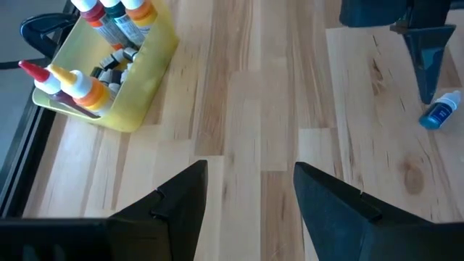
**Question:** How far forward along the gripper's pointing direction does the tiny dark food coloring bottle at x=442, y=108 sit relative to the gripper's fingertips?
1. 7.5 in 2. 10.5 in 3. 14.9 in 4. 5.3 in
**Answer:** 4

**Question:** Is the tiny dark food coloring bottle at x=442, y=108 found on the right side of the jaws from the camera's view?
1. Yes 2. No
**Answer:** 1

